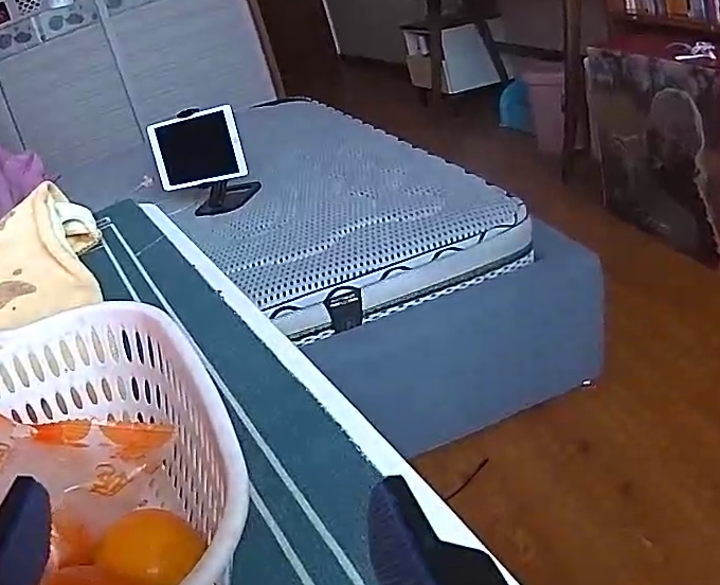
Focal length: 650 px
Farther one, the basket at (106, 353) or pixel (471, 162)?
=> pixel (471, 162)
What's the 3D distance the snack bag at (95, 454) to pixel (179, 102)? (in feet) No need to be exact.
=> 12
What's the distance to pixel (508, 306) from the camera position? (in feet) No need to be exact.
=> 4
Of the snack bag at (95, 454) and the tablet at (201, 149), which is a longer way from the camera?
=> tablet
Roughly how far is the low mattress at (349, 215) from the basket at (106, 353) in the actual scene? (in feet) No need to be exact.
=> 4
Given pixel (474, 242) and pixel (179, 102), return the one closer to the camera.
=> pixel (474, 242)
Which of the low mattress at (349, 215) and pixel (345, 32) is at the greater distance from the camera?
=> pixel (345, 32)
